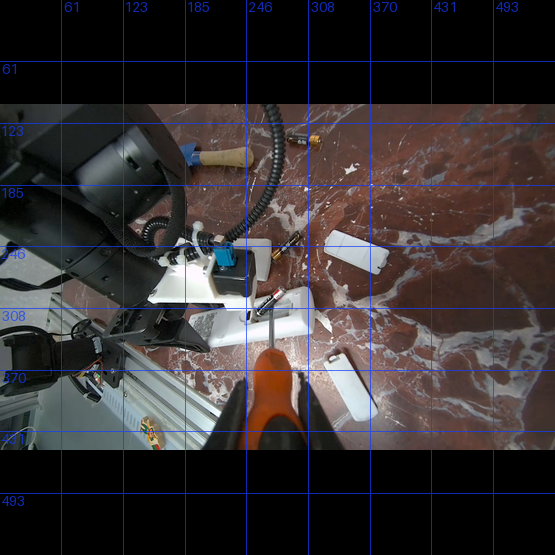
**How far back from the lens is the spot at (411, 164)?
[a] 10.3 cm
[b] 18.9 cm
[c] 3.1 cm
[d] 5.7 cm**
b

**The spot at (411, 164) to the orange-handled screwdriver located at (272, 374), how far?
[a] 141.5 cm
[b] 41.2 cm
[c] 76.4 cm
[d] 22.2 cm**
d

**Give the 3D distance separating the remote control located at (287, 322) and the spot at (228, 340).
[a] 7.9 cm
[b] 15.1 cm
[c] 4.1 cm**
a

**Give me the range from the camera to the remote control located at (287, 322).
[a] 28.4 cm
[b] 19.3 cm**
b

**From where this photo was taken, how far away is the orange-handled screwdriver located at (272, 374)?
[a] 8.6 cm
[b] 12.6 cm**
a

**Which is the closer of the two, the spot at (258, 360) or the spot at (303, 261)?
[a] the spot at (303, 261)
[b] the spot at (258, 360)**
b

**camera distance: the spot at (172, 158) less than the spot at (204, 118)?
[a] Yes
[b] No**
a

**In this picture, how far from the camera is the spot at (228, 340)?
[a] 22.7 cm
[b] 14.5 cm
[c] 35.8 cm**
a

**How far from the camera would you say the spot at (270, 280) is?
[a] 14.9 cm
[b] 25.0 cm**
b

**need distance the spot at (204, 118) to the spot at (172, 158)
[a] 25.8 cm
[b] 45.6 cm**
a

